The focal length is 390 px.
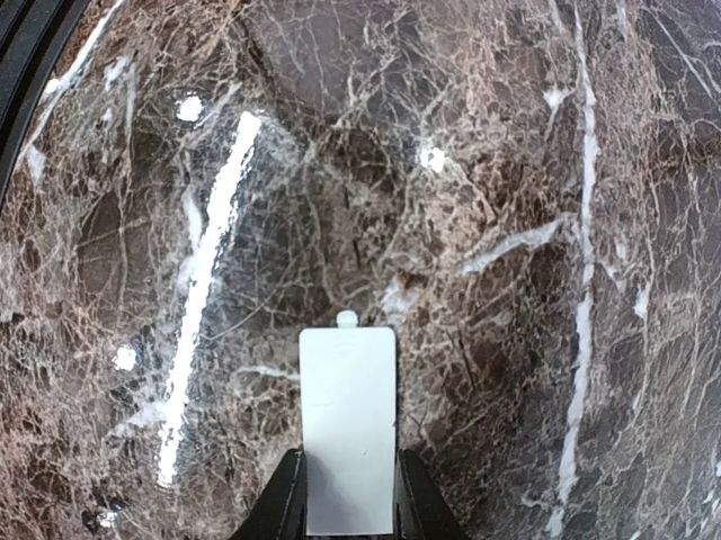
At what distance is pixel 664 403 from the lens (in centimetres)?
9.8

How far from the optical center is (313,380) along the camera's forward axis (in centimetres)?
9.6

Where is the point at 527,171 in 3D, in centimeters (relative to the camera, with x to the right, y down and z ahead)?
(5.1, -2.9, 10.0)

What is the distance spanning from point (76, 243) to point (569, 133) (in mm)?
155

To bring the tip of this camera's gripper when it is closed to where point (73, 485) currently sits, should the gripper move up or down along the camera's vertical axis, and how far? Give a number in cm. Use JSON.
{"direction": "down", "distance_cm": 2.1}

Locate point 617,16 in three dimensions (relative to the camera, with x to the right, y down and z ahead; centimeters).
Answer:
(10.6, -10.1, 10.4)

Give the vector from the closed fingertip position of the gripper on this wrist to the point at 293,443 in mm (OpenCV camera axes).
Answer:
(-16, -5, 3)

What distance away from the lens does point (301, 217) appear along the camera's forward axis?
9.9cm

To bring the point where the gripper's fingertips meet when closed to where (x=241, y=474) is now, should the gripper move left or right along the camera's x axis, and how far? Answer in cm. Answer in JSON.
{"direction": "left", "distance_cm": 3.1}

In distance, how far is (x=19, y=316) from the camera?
0.096 m

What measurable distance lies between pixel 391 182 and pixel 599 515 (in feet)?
0.436

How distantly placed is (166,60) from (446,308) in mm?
113

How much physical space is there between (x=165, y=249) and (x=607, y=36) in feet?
0.552

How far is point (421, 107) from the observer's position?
100 mm

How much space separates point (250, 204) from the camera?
0.099m

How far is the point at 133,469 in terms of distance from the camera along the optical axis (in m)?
0.095

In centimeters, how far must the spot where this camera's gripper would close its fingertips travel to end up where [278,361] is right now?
3.4

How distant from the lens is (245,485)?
0.313 ft

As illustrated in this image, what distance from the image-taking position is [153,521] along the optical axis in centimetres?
9.4

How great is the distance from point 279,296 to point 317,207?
0.081 feet

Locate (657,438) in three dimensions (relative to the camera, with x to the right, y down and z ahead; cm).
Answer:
(10.9, 5.9, 9.8)

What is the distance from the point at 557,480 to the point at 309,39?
15.5cm
